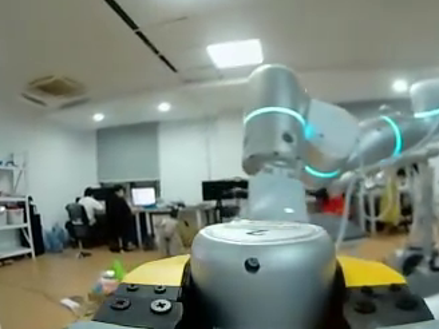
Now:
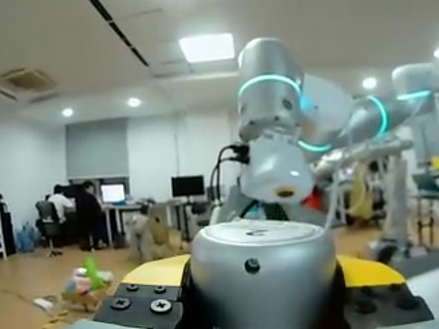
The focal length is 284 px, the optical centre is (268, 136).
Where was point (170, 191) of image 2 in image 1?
[200, 195]
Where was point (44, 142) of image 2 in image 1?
[75, 146]
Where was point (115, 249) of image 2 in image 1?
[145, 251]
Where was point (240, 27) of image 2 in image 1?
[265, 34]
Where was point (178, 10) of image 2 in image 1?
[203, 17]
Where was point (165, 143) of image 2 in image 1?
[196, 147]
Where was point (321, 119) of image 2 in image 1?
[327, 148]
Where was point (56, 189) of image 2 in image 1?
[87, 191]
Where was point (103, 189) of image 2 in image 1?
[134, 192]
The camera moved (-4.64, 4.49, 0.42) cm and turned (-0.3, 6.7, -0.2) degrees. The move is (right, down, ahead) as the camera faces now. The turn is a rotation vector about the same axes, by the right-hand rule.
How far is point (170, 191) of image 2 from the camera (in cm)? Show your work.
In image 1: (200, 195)
Lens distortion: too large to triangulate
Estimated depth ~ 460.2 cm
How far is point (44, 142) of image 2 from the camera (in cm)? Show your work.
In image 1: (75, 146)
Lens distortion: too large to triangulate
Estimated depth ~ 407.3 cm
